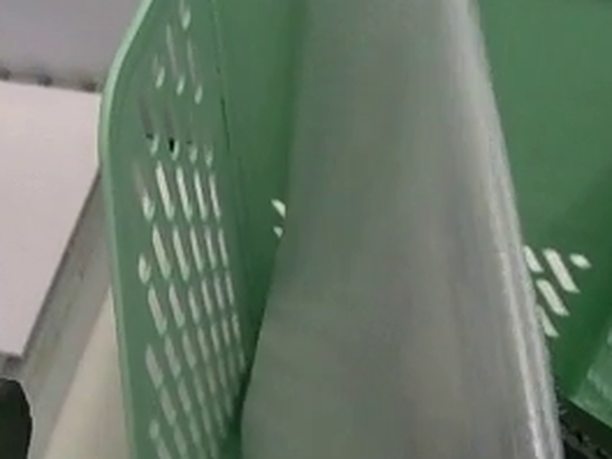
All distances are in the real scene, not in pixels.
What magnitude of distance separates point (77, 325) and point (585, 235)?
0.940 ft

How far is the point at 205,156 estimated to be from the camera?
0.310 metres

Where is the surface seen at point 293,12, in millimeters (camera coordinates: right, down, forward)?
(-4, -67, 288)

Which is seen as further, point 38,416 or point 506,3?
point 38,416

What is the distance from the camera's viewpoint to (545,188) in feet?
1.061

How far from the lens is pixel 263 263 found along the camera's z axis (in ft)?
1.261

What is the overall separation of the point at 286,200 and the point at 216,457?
14.3 centimetres

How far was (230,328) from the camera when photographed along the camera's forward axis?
385mm

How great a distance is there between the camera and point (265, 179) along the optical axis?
13.52 inches

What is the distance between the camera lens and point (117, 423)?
1.521 ft

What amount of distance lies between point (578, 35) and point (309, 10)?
0.080 meters

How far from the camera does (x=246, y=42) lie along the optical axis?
295mm

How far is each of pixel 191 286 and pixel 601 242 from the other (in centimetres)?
15.2

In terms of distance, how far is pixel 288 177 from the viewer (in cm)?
33.2

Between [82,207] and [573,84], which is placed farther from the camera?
[82,207]

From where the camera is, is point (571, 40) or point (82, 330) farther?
point (82, 330)

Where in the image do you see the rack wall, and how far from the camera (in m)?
[177, 267], 0.301 m

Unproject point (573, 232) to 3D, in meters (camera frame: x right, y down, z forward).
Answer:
(0.100, 0.002, 0.339)

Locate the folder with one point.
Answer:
[409, 430]
